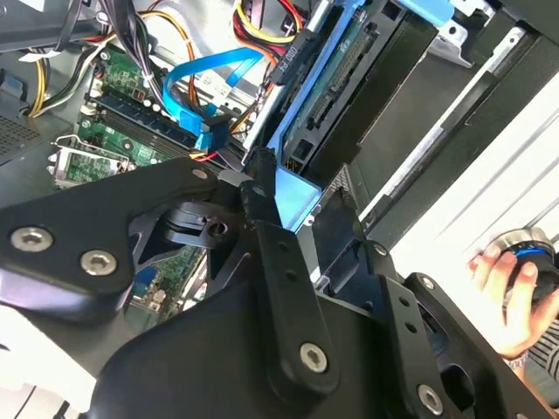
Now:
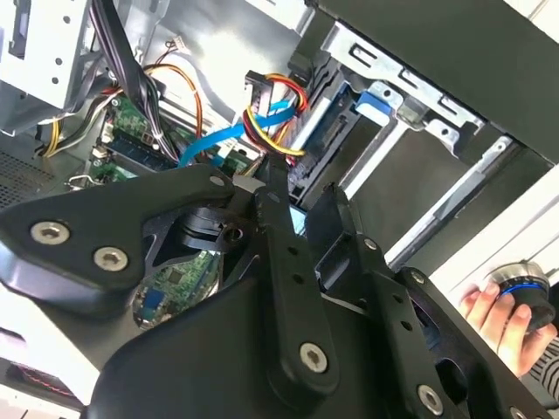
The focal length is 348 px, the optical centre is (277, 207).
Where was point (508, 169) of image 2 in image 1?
[522, 64]
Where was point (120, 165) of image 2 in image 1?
[110, 125]
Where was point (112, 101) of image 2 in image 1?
[101, 54]
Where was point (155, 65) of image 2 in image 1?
[147, 12]
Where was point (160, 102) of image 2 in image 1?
[151, 57]
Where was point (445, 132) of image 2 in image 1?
[452, 30]
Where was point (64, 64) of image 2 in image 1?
out of view
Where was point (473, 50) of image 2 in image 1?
out of view
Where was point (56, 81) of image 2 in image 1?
out of view
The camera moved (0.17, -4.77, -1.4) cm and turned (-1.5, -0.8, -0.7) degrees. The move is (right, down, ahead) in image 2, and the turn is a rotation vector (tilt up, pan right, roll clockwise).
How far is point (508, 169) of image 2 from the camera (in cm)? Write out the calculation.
In image 1: (522, 64)
Lens distortion: small
Corrected for the turn = (522, 64) rotated by (1.5, 0.8, 0.7) degrees = (534, 55)
Disparity in y = 55 - 169 = -114 px
Pixels from centre = 55 - 207 = -152 px
Depth = (focal length * move down - pixels from centre * move ahead) / disparity = (348 * (-4.77) - (-152) * (-1.4)) / (-114) = (-1659.96 - 212.8) / (-114) = -1872.76 / (-114) = 16.4 cm
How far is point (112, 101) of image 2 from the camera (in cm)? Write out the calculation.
In image 1: (101, 54)
Lens distortion: small
Corrected for the turn = (101, 54) rotated by (1.5, 0.8, 0.7) degrees = (107, 42)
Disparity in y = 42 - 101 = -59 px
Pixels from centre = 42 - 207 = -165 px
Depth = (focal length * move down - pixels from centre * move ahead) / disparity = (348 * (-4.77) - (-165) * (-1.4)) / (-59) = (-1659.96 - 231) / (-59) = -1890.96 / (-59) = 32.1 cm
